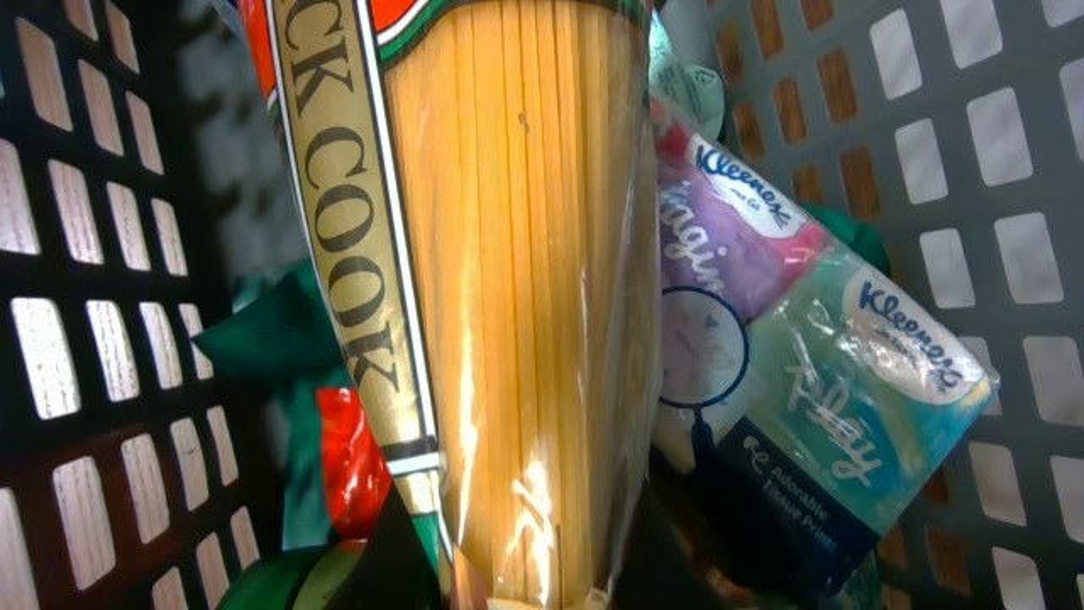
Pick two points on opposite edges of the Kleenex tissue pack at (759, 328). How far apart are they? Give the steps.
Physical size ~ 6.8 cm
Edges: (661, 451), (832, 238)
Size in the image = sqrt((832 - 661)**2 + (451 - 238)**2) = 273 px
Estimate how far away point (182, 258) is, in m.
0.185
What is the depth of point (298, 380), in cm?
20.1
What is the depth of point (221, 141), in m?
0.210
